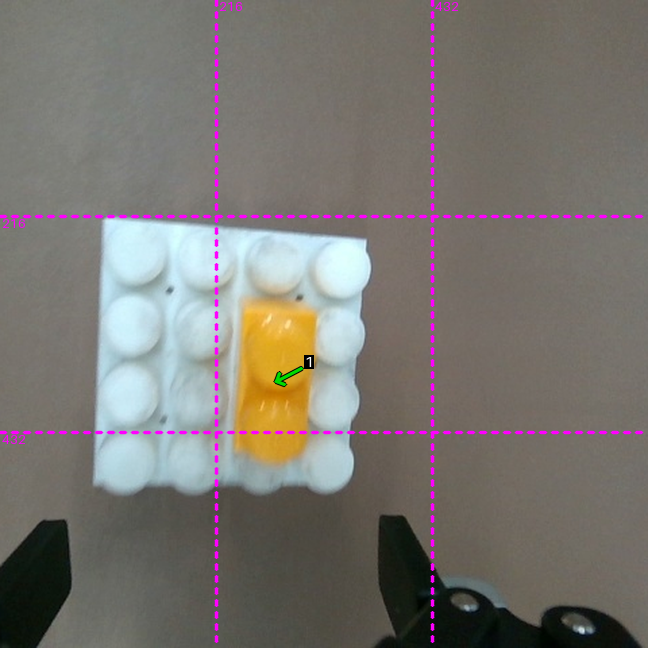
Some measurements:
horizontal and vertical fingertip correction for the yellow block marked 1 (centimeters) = right by 1.7, then up by 3.8
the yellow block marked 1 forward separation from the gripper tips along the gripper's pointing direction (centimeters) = 4.6
